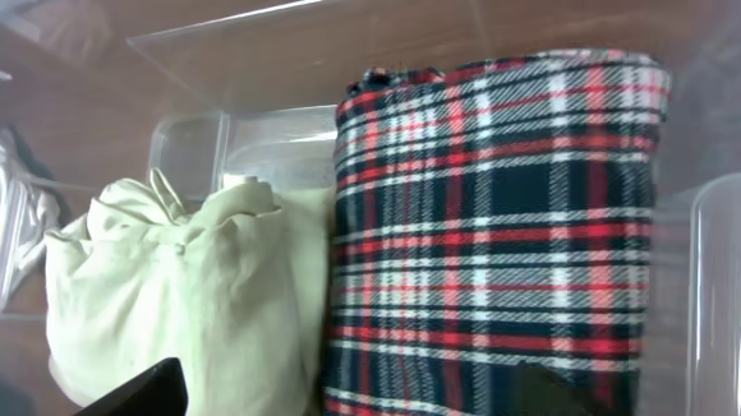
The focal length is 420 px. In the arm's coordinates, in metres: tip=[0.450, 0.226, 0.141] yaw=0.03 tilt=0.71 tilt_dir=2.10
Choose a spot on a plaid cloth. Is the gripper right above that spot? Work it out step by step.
Plaid cloth: at (504, 230)
Going straight down, the gripper lands at: (431, 349)
Offset right in the image ≈ 0.029 m
Offset up in the image ≈ 0.045 m
Image right, in the arm's axes = (cos(yaw), sin(yaw)) = (cos(0.03), sin(0.03)) = (1.000, 0.030)
Image up, in the arm's axes = (-sin(yaw), cos(yaw)) = (-0.030, 1.000)
Move = offset right × image right + offset up × image up = 0.029 × (1.000, 0.030) + 0.045 × (-0.030, 1.000) = (0.028, 0.046) m
Goal = tip + move = (0.450, 0.226) + (0.028, 0.046) = (0.478, 0.272) m
Length of the move = √(0.028² + 0.046²) = 0.054 m
Lined up (within 0.02 m)? 0.054 ≥ 0.02, so no
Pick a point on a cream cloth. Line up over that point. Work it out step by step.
Cream cloth: at (184, 294)
Going straight down, the gripper lands at: (431, 349)
Offset right in the image ≈ -0.103 m
Offset up in the image ≈ 0.021 m
Image right, in the arm's axes = (cos(yaw), sin(yaw)) = (cos(0.03), sin(0.03)) = (1.000, 0.030)
Image up, in the arm's axes = (-sin(yaw), cos(yaw)) = (-0.030, 1.000)
Move = offset right × image right + offset up × image up = -0.103 × (1.000, 0.030) + 0.021 × (-0.030, 1.000) = (-0.104, 0.018) m
Goal = tip + move = (0.450, 0.226) + (-0.104, 0.018) = (0.346, 0.244) m
Length of the move = √((-0.104)² + 0.018²) = 0.106 m
Lined up already (within 0.02 m)? 0.106 ≥ 0.02, so no
